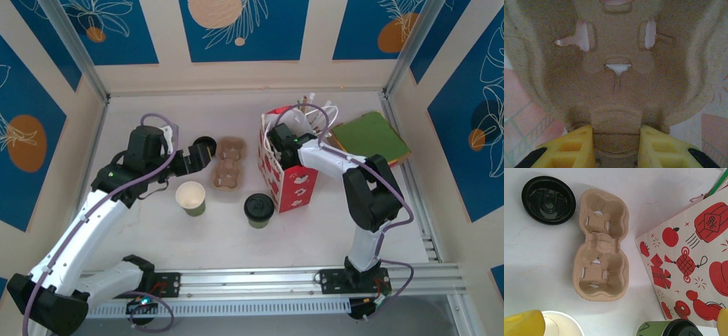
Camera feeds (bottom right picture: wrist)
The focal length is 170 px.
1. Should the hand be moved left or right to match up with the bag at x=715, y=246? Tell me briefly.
Compared with the jaws, the bag at x=715, y=246 is off to the right.
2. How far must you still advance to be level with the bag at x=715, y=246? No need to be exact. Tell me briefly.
The along-axis distance from the fingertips to the bag at x=715, y=246 works out to 7in.
